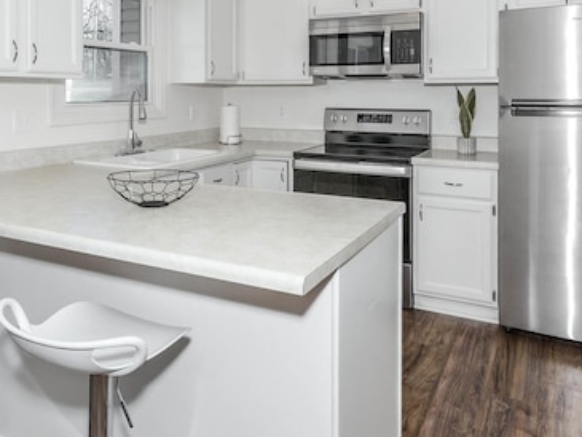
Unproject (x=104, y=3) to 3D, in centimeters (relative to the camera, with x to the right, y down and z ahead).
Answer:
(-112, -129, 385)

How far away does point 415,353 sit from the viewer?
3384 mm

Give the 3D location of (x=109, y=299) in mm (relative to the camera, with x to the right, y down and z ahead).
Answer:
(-555, 246, 1941)

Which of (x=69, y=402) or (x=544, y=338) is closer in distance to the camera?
(x=69, y=402)

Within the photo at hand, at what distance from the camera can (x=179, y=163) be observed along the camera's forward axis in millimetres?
3491

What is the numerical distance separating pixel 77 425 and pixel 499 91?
8.66 ft

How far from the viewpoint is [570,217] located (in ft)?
11.4

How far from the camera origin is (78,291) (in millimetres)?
1998

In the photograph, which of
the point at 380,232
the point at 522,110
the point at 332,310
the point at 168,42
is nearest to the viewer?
the point at 332,310

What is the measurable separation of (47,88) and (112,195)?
4.12 ft

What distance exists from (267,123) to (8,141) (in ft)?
7.62

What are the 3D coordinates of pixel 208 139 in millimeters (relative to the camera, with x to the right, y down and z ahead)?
(-616, -582, 4789)

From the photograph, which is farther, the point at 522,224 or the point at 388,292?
the point at 522,224

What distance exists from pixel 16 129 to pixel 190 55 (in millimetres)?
1553

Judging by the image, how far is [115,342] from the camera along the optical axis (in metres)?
1.32

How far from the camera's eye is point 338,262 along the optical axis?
60.5 inches

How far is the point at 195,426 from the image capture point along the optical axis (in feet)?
6.07

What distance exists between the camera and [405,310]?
161 inches

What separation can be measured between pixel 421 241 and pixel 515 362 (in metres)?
0.95

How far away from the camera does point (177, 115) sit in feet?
14.7

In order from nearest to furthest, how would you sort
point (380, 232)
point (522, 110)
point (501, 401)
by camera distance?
point (380, 232) → point (501, 401) → point (522, 110)

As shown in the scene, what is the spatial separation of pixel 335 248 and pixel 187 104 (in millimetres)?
3255

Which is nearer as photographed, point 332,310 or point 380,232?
point 332,310
